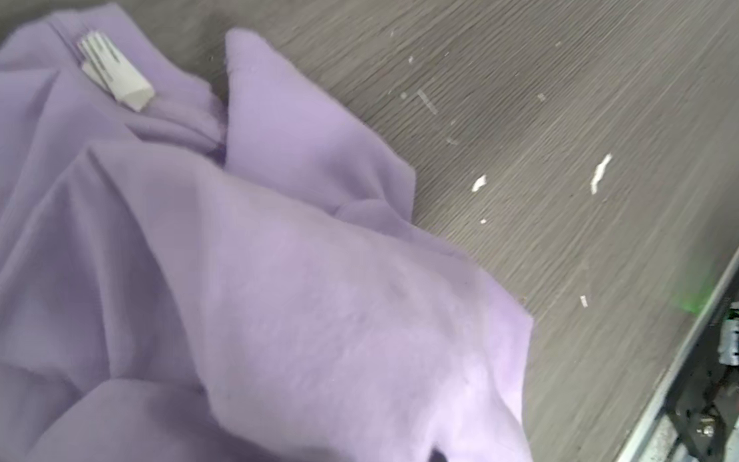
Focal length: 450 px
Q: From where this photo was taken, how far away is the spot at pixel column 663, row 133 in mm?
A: 348 mm.
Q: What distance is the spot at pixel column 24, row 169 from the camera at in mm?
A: 153 mm.
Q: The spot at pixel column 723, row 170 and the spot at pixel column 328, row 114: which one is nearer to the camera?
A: The spot at pixel column 328, row 114.
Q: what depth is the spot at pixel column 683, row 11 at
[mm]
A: 370 mm.
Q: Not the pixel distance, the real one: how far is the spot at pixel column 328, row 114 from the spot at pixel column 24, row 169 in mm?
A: 114 mm.
